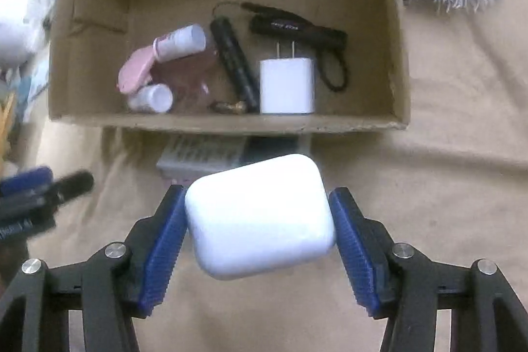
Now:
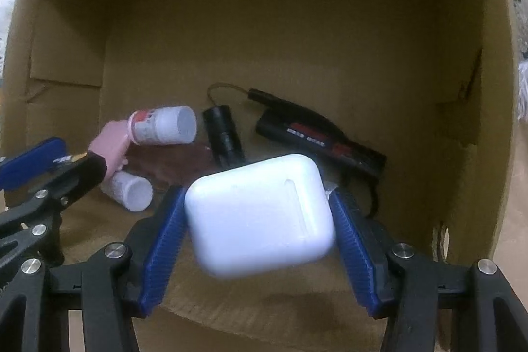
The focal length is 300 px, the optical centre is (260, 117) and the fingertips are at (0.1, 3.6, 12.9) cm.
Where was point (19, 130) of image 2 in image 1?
[64, 56]
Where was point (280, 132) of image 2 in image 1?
[266, 26]
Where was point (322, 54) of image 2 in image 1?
out of view
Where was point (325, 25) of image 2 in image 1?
out of view
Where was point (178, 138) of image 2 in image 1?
[193, 47]
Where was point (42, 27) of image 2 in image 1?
out of view
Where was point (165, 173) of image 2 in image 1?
[182, 79]
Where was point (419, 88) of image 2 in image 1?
out of view
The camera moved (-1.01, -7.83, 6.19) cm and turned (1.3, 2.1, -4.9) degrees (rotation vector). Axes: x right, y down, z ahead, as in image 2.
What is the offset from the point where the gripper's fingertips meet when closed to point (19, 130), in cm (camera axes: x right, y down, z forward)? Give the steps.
Match in image 1: (64, 56)
Lens distortion: too large to triangulate
Estimated depth ≈ 17.0 cm
Right of the camera ≈ -18.0 cm
Down from the camera ≈ 0.9 cm
Offset = (right, down, depth) − fingertips = (-18.0, 0.9, 17.0) − (0.1, 3.6, 12.9) = (-18.1, -2.7, 4.1) cm
Would the fingertips close on that exact spot? no
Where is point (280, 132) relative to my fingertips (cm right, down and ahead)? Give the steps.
Match in image 1: (266, 26)
Lens distortion: small
Corrected for the turn = (266, 26) rotated by (-1.3, -2.1, 4.9) degrees = (262, 34)
Disparity in y = 34 − 132 = -98 px
Pixels from centre = 34 − 117 = -83 px
Depth = (focal length × move down − pixels from centre × move ahead) ÷ disparity = (300 × (-7.83) − (-83) × 6.19) ÷ (-98) = (-2349 − (-513.77)) ÷ (-98) = -1835.23 ÷ (-98) = 18.7 cm
Right of the camera = (x − centre x) × depth ÷ focal length = (280 − 260) × 18.7 ÷ 300 = 1.2 cm
Down from the camera = (y − centre y) × depth ÷ focal length = (132 − 117) × 18.7 ÷ 300 = 0.9 cm
Offset = (right, down, depth) − fingertips = (1.2, 0.9, 18.7) − (0.1, 3.6, 12.9) = (1.1, -2.7, 5.8) cm
Would the fingertips close on that exact spot? no
